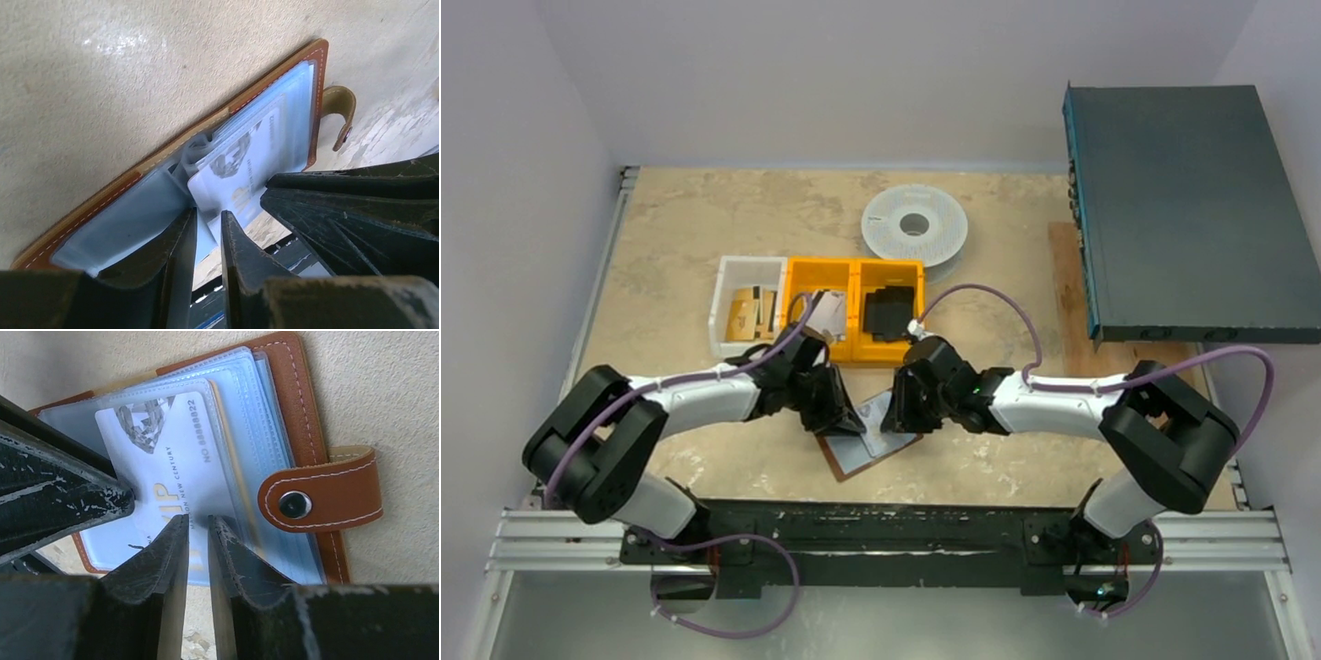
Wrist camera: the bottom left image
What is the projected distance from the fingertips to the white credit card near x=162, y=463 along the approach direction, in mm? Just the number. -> 21
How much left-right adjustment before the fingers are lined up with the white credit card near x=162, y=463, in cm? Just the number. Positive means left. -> 1.4
